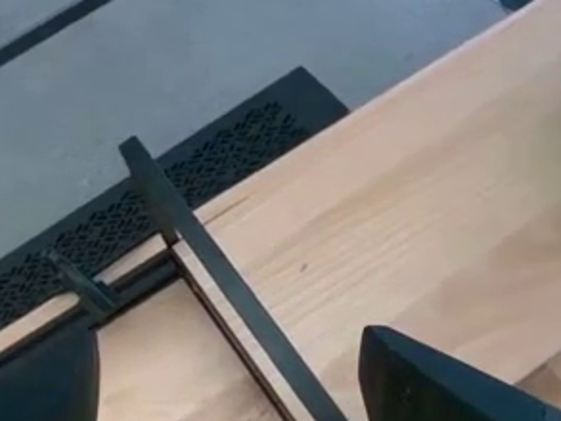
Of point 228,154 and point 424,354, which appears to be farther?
point 228,154

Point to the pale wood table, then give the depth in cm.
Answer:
[452, 226], 43.7 cm

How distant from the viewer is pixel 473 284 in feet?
1.378

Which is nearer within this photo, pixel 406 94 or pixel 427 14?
pixel 406 94

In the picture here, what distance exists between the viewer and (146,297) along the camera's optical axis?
0.475 metres

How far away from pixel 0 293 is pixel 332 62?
3.801ft

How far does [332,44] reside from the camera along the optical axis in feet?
5.688

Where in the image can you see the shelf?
(244, 320)

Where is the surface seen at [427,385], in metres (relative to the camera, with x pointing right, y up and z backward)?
(0.019, -0.024, -0.086)

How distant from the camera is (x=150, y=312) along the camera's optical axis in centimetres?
47.1

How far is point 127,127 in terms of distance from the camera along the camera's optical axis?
64.86 inches

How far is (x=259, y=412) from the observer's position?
0.431 meters

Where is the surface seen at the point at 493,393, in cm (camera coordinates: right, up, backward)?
(2.6, -2.3, -8.3)

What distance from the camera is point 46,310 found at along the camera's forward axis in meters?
0.464

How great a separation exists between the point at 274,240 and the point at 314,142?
8.5 centimetres

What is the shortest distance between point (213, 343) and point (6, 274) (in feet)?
1.560

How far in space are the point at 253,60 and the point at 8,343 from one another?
4.550ft

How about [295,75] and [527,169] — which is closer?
[527,169]

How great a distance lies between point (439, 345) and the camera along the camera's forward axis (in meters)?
0.402
